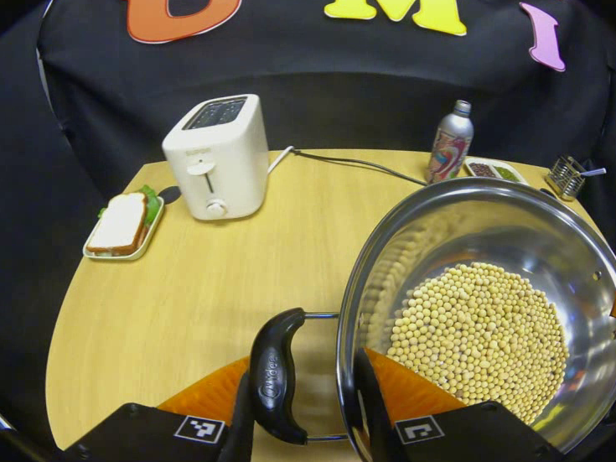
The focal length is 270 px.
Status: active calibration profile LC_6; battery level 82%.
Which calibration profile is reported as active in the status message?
LC_6

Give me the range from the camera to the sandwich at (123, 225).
14 in

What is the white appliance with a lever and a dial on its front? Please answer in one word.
Toaster

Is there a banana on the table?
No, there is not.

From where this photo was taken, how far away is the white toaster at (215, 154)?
13 in

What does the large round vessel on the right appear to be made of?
Shiny metal

